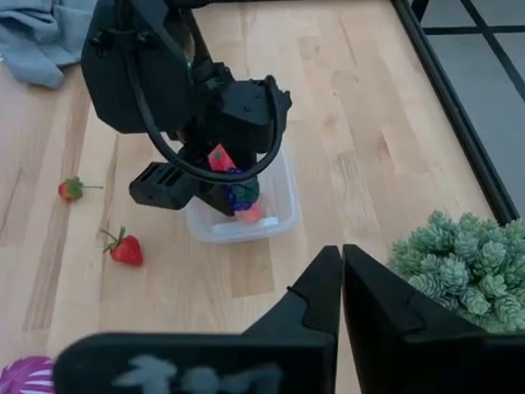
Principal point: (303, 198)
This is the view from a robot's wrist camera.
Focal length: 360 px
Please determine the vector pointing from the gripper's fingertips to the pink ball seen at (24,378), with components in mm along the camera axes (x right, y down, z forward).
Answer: -253, 137, 195
